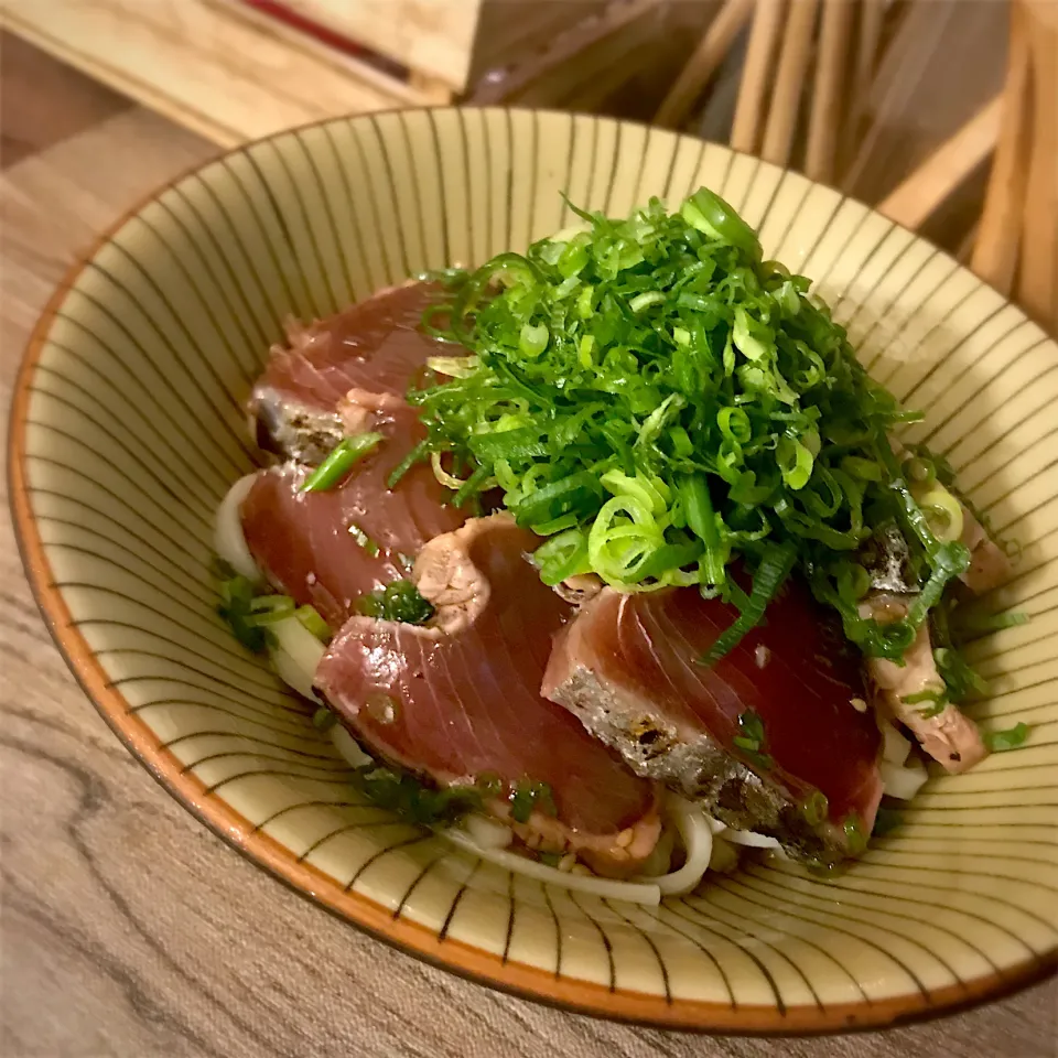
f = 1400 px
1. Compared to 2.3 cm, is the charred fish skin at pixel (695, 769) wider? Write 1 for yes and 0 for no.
0
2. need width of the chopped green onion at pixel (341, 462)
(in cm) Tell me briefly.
Maybe 0.5 cm.
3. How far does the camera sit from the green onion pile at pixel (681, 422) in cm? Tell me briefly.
Somewhere near 21.8 cm.
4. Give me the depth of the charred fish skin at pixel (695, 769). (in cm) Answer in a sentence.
I'd estimate 21.7 cm.
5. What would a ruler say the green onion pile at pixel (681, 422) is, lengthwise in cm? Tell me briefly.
Roughly 9.5 cm at its longest.
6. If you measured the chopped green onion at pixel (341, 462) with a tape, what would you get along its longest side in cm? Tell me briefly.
Maybe 1.6 cm.
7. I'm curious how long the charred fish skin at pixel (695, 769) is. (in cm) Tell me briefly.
close to 5.1 cm
